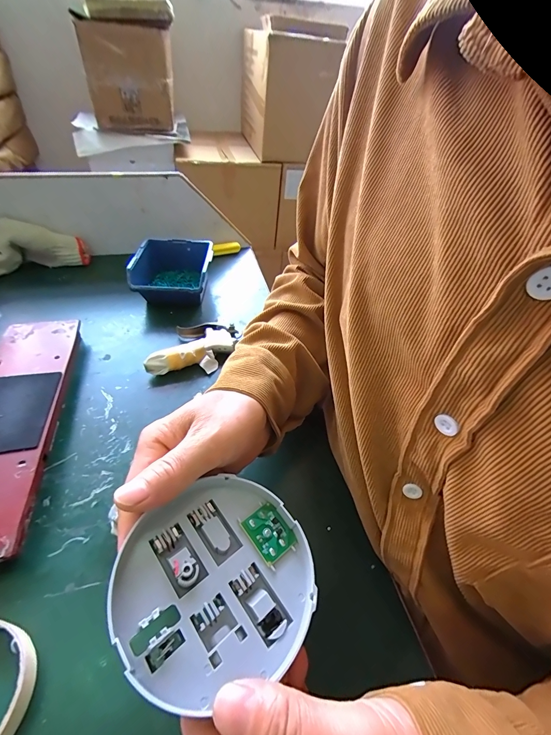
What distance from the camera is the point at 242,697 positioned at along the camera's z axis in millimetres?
141

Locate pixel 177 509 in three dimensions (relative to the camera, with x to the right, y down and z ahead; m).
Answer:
(-0.060, 0.088, 0.205)

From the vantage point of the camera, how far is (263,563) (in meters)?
0.195

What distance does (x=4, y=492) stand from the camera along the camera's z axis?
10.79 inches

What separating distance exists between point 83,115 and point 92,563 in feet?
5.381

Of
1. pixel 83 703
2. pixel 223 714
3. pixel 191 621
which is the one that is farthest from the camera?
pixel 83 703

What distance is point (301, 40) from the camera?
3.648ft

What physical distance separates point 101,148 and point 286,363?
1.379 meters

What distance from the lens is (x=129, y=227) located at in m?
0.606

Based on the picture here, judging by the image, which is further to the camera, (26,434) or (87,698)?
(26,434)

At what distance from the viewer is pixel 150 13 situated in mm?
1104

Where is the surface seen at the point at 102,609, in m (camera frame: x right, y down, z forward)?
(-0.127, 0.177, 0.244)

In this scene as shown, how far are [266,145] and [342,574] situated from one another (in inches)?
55.94

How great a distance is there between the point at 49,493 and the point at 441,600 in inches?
13.04

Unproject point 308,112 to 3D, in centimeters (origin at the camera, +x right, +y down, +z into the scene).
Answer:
(12.8, -97.3, 124.3)

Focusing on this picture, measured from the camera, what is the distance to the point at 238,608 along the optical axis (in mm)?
180

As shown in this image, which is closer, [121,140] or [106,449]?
[106,449]

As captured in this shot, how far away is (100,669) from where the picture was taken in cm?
22.3

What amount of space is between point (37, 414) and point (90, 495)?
100 millimetres

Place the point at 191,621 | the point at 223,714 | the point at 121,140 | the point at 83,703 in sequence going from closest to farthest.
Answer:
the point at 223,714 → the point at 191,621 → the point at 83,703 → the point at 121,140

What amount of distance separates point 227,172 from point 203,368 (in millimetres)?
1178

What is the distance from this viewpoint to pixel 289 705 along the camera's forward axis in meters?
0.138

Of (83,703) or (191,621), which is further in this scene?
(83,703)
